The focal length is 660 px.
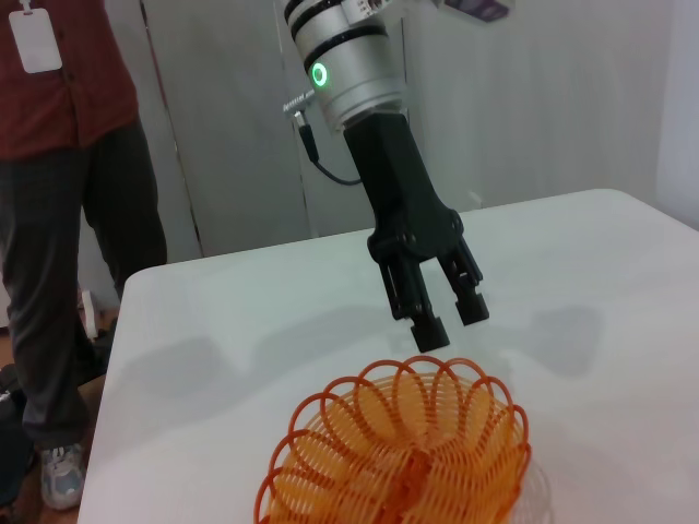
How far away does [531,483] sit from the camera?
40.9 cm

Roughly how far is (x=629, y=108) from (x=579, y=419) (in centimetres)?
52.1

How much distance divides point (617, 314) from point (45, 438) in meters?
1.222

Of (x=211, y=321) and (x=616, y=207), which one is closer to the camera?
(x=211, y=321)

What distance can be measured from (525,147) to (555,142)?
0.328ft

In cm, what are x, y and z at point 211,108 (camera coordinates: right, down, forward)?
(-37.9, -40.5, 173.0)

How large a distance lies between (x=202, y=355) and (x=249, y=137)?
1.298 meters

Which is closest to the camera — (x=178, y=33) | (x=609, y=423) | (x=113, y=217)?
(x=609, y=423)

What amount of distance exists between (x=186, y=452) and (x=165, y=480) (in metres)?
0.027

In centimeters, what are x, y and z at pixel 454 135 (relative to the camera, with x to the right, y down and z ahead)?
(21.2, -27.7, 143.2)

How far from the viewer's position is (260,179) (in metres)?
1.838

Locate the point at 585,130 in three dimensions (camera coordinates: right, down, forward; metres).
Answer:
(0.323, -0.189, 0.940)

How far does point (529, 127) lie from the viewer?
109.7 cm

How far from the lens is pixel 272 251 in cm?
72.7

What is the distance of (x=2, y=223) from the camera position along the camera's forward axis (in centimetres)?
114.2

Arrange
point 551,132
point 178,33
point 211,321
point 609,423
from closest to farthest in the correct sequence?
1. point 609,423
2. point 211,321
3. point 551,132
4. point 178,33

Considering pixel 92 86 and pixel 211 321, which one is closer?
pixel 211 321

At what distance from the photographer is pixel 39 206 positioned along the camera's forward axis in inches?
44.82

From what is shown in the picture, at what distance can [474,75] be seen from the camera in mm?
1268

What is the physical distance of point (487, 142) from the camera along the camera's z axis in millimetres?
1272

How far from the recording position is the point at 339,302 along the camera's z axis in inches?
24.32

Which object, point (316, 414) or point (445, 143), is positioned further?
point (445, 143)

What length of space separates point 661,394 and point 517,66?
74.6 cm
